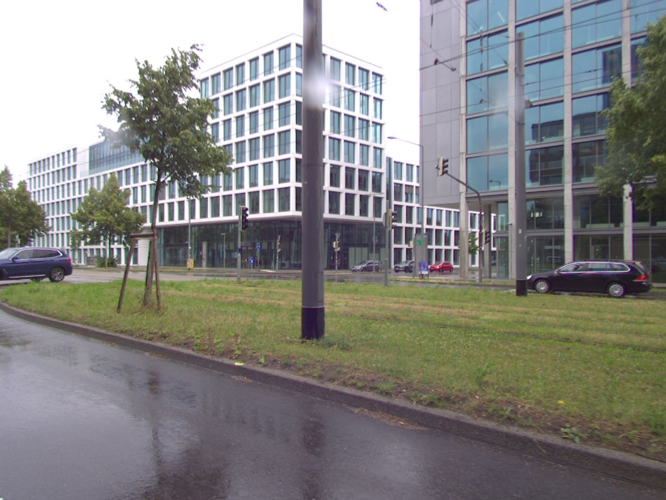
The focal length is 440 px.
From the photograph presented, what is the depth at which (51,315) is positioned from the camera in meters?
8.99

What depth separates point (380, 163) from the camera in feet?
206

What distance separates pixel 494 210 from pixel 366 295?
32.5 meters

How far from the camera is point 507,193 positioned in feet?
125

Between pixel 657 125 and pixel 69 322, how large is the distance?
15.7 meters

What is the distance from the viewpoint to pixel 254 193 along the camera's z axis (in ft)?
183

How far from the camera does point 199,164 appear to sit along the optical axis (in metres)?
8.52

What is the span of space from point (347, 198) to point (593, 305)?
1790 inches

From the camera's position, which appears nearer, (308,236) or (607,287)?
(308,236)

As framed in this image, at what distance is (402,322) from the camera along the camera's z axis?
31.3 feet

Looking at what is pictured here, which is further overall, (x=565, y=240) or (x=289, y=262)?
(x=289, y=262)

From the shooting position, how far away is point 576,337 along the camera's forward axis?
788 cm

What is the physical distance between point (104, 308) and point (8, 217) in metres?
44.4

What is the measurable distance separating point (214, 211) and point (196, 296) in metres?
47.2

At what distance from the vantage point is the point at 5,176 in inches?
1756

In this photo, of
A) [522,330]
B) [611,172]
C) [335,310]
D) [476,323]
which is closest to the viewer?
[522,330]

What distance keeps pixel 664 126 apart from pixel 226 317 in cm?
1336

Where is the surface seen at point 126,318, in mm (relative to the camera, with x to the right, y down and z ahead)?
(-4137, 1333, 8540)

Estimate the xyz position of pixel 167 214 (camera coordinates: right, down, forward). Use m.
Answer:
(-26.27, -5.54, 67.81)

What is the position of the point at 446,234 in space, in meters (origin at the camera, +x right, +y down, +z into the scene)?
(19.79, -2.66, 78.36)

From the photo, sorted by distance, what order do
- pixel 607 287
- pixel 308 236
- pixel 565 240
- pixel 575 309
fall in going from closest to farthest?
pixel 308 236
pixel 575 309
pixel 607 287
pixel 565 240

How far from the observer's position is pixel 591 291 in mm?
18232
